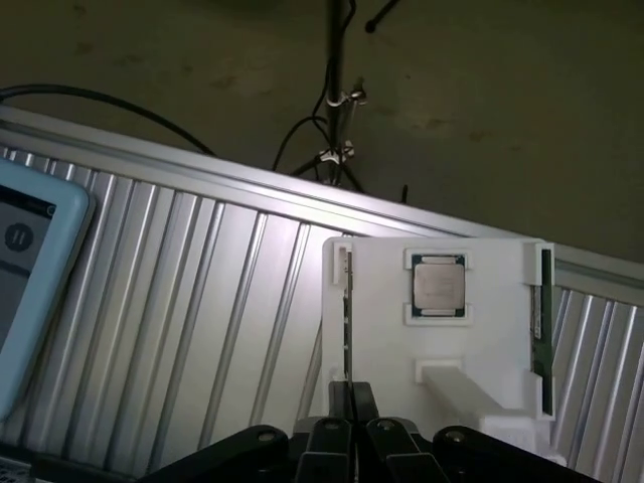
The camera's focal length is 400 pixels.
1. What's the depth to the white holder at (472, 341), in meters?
~0.341 m
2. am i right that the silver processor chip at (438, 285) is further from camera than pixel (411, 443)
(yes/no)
yes
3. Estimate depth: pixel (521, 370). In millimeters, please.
~341 mm
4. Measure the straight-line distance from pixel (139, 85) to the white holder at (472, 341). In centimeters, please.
~129.4 cm
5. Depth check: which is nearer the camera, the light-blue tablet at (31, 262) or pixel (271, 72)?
the light-blue tablet at (31, 262)
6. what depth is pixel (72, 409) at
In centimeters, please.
~35.0 cm
